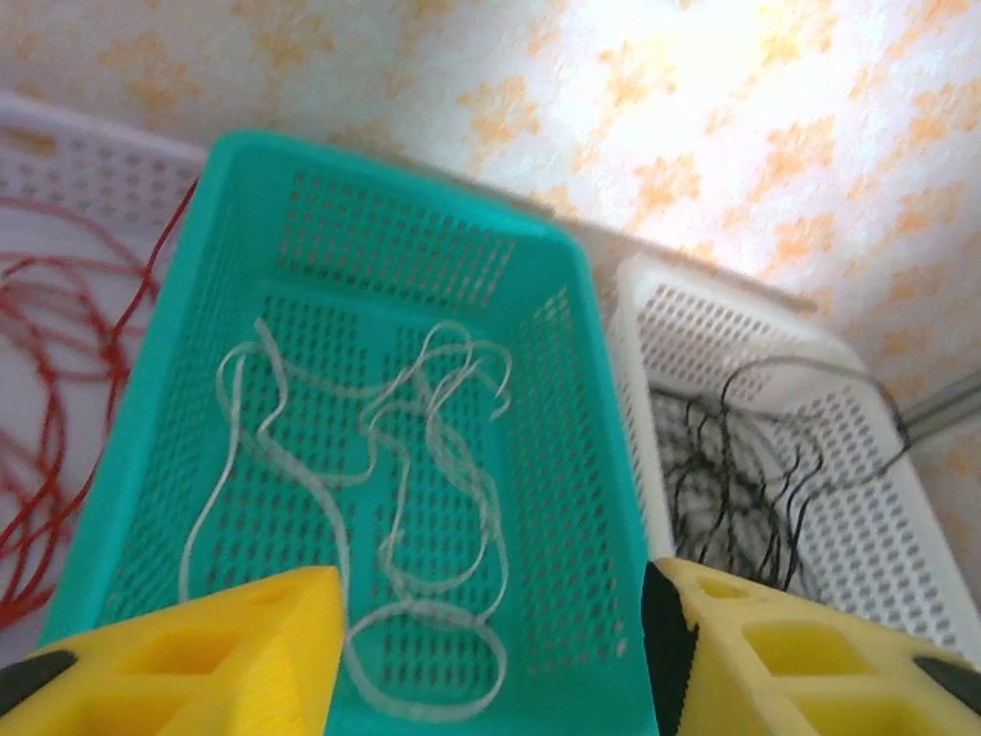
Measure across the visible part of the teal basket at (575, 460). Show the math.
Physical size ~ 26.4 cm
Opposite edges: (132, 376), (645, 545)
Size in pixels = sqrt((645 - 132)**2 + (545 - 376)**2) = 540 px
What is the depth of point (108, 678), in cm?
6.1
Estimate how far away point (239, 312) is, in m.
0.403
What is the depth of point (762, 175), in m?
0.455
